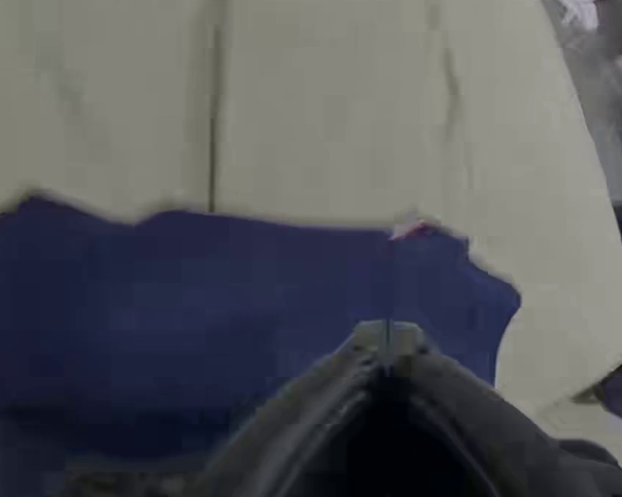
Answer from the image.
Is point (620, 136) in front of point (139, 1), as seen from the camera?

No.

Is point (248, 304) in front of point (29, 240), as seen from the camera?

No.

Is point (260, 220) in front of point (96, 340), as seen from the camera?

No.

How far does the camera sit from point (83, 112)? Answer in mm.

218

